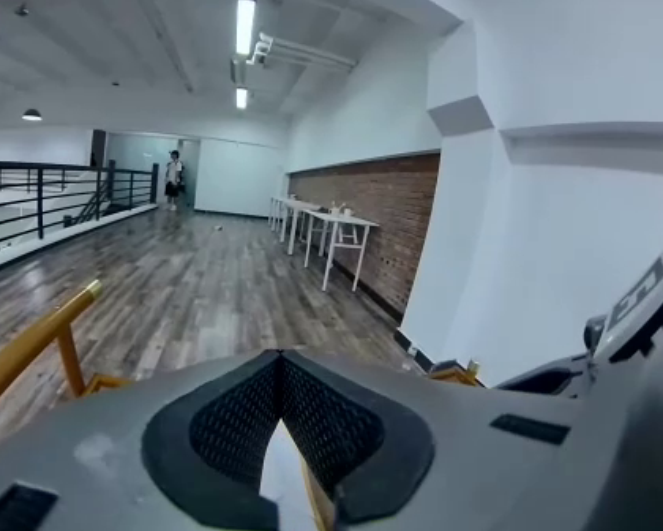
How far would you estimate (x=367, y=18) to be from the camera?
1900 mm

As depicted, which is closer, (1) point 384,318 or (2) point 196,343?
(2) point 196,343

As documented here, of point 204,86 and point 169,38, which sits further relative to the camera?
point 204,86

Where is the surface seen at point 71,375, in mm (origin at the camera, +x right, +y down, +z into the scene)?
(-307, 153, 180)

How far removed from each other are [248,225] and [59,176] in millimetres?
3872

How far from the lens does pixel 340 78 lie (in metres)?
2.98

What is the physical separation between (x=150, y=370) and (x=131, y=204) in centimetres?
474.6

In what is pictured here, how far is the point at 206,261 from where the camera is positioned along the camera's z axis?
254.0cm

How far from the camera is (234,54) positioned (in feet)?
7.90

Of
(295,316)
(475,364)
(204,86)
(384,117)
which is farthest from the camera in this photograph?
(204,86)

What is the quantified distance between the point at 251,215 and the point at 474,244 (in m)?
5.30

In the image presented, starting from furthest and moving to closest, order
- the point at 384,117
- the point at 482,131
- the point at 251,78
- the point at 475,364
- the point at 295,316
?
1. the point at 251,78
2. the point at 384,117
3. the point at 295,316
4. the point at 482,131
5. the point at 475,364

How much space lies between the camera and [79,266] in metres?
1.55

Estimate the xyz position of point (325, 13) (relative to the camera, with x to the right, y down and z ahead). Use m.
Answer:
(0.114, -2.918, 1.968)

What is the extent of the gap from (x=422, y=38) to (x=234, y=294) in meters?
2.76

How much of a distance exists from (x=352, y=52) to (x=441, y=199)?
265.9 cm

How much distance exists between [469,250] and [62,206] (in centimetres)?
448.7

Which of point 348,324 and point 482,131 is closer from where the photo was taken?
point 482,131

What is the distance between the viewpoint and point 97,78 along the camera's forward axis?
2.75 m

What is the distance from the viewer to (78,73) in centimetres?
243.2

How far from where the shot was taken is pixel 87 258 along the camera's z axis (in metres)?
1.75

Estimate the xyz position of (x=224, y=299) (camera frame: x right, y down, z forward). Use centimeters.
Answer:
(-86.7, 30.0, 185.9)

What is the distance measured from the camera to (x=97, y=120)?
312.0cm
